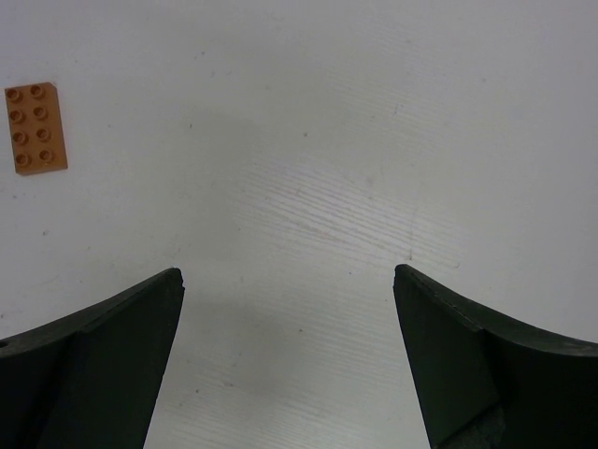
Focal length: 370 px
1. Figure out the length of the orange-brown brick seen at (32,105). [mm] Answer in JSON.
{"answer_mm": 63}
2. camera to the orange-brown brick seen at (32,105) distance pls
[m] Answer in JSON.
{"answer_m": 0.263}
